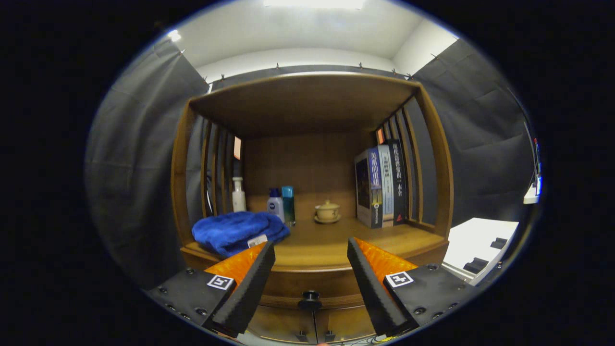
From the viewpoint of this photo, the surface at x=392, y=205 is 385 millimeters away.
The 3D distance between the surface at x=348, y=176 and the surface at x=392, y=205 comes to 251 millimeters.
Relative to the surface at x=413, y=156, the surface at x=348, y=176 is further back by 259 millimeters.
